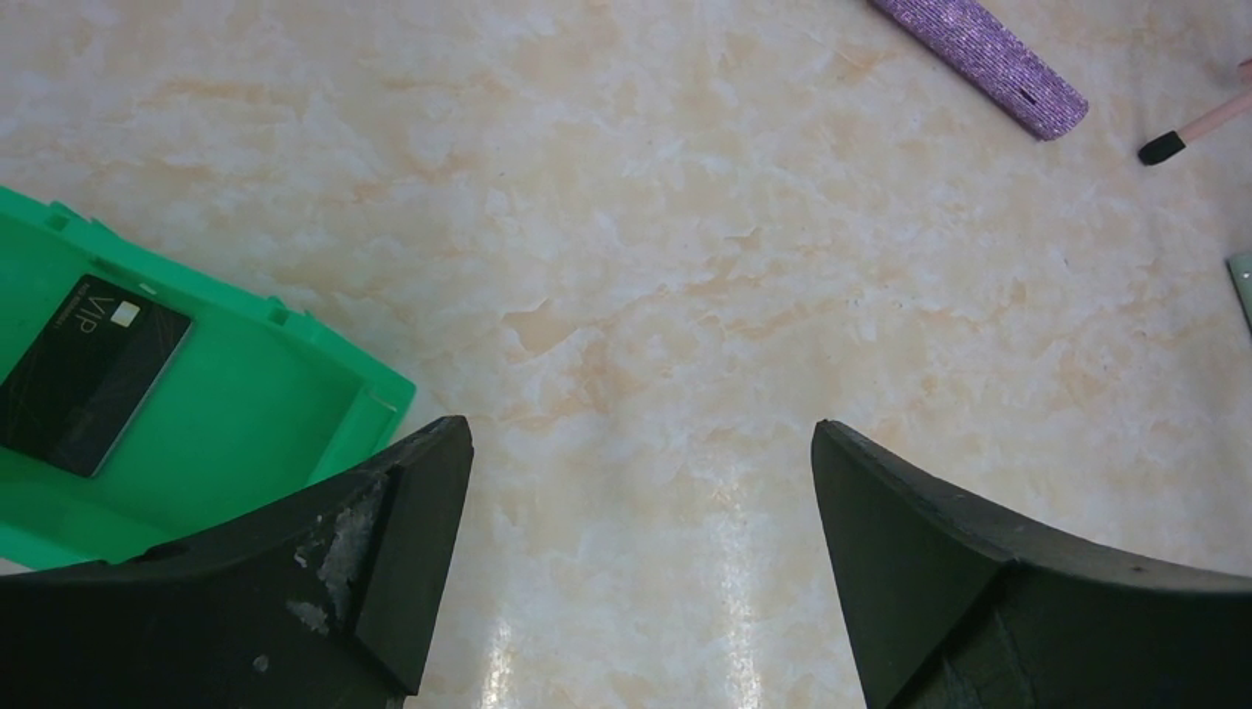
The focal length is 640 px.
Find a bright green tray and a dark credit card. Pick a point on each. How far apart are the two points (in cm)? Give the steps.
Bright green tray: at (272, 406), depth ~ 32.2 cm
Dark credit card: at (84, 375), depth ~ 29.9 cm
Difference in the image plane ~ 7.9 cm
Depth difference = 32.2 - 29.9 = 2.3 cm
Total distance = sqrt(difference in the image plane**2 + depth difference**2) = sqrt(7.9**2 + 2.3**2) = 8.2 cm
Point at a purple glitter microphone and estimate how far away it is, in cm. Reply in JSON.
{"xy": [954, 30], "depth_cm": 46.5}
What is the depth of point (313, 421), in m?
0.326
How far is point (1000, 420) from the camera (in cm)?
43.4
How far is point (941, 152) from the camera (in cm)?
47.4
